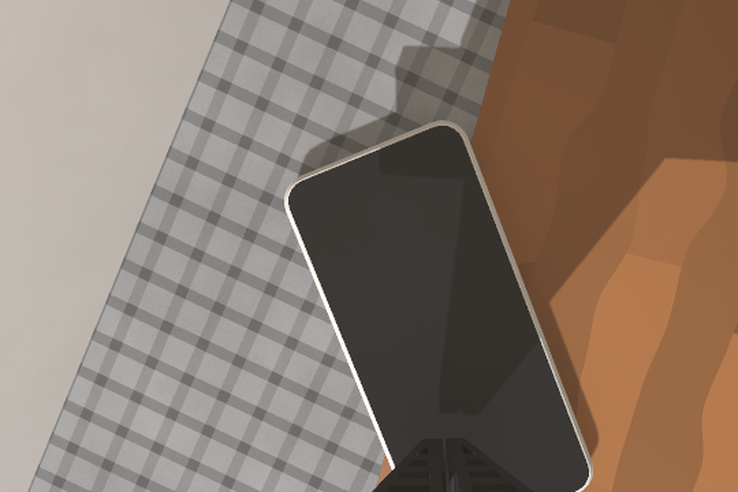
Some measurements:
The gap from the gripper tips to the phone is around 5.0 cm.
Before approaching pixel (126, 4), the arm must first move 17.6 cm left and 20.5 cm up.
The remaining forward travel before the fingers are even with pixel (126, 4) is 12.0 cm.
